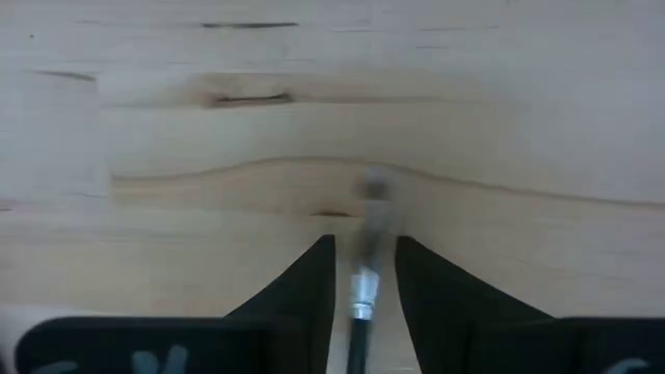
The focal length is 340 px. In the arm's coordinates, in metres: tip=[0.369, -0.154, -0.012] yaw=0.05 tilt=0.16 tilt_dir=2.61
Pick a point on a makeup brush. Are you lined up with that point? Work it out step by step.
Makeup brush: pixel (363, 286)
Going straight down, the gripper lands at: (366, 245)
Error right in the picture ≈ -0.001 m
Error up in the picture ≈ -0.014 m
Picture right, in the arm's axes = (cos(yaw), sin(yaw)) = (cos(0.05), sin(0.05)) = (0.999, 0.050)
Picture up, in the arm's axes = (-sin(yaw), cos(yaw)) = (-0.050, 0.999)
Move = error right × picture right + error up × picture up = -0.001 × (0.999, 0.050) + (-0.014) × (-0.050, 0.999) = (0.000, -0.014) m
Goal = tip + move = (0.369, -0.154) + (0.000, -0.014) = (0.369, -0.168) m
Length of the move = √(0.000² + (-0.014)²) = 0.014 m
Lined up (within 0.02 m)? 0.014 < 0.02, so yes
